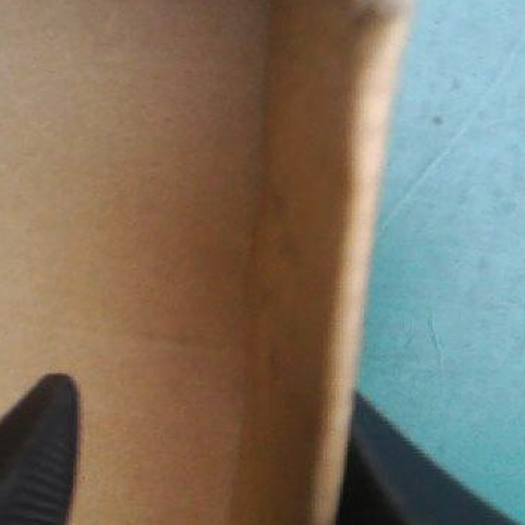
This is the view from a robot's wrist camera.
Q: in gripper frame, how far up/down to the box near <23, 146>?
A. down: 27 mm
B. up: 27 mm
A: B.
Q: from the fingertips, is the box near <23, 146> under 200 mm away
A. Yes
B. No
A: A.
